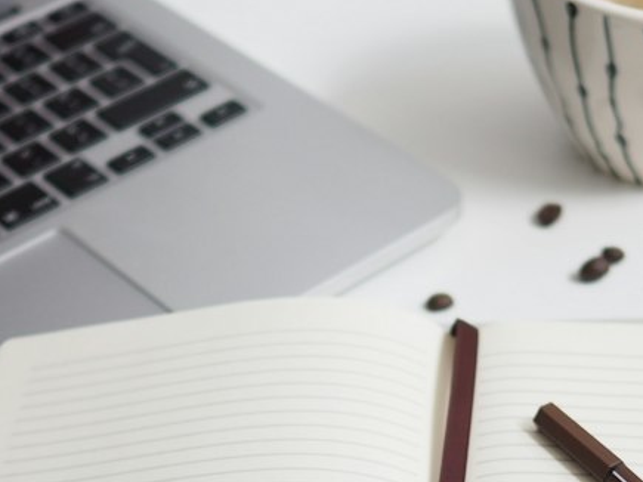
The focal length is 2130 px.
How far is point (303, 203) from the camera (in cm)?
66.8
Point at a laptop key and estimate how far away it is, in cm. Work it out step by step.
Pixel: (151, 99)
Edge pixels: (102, 120), (201, 79)
Apparent span = sqrt((201 - 102)**2 + (120 - 79)**2) = 107 px
True span ~ 3.5 cm
Distance from the camera = focal length * true span / apparent span = 2130 * 3.5 / 107 = 69.7 cm
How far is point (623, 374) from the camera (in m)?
0.584
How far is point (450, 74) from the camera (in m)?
0.747
